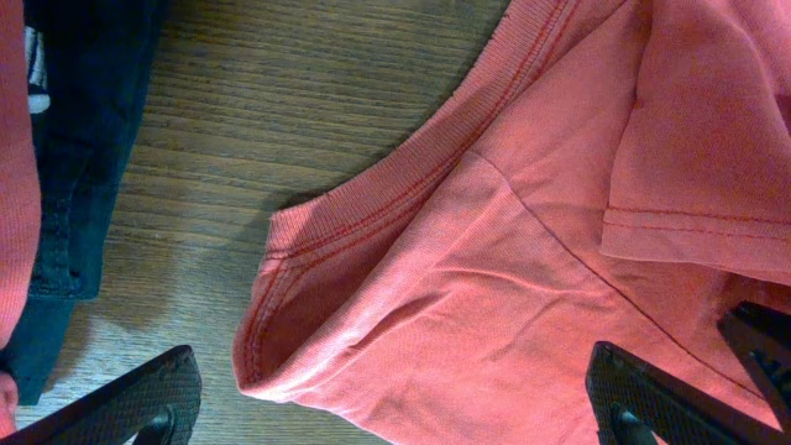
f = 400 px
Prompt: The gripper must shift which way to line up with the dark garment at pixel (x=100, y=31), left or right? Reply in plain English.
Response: To reach the dark garment at pixel (x=100, y=31), the hand has to go left.

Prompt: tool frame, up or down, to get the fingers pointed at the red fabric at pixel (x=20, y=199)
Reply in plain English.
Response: To aim directly at the red fabric at pixel (x=20, y=199), the end effector must shift, in its own frame, up.

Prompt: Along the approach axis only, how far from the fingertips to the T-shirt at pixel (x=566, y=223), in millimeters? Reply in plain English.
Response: The along-axis distance from the fingertips to the T-shirt at pixel (x=566, y=223) works out to 77 mm.

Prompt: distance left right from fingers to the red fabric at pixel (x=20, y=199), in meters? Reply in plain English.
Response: For the fingers to line up with the red fabric at pixel (x=20, y=199), the hand should shift 0.094 m left.

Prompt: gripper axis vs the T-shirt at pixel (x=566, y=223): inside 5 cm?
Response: No.

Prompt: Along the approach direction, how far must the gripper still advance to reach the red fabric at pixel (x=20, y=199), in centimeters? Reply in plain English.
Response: The along-axis distance from the fingertips to the red fabric at pixel (x=20, y=199) works out to 2.2 cm.

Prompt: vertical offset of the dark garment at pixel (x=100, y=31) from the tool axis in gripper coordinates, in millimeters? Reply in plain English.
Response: The up/down move of the end effector in its own frame that lines it up with the dark garment at pixel (x=100, y=31) is 72 mm up.

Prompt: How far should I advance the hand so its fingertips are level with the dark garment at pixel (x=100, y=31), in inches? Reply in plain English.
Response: In the pointing direction, the distance still to close between the jaws and the dark garment at pixel (x=100, y=31) is 2.1 in.

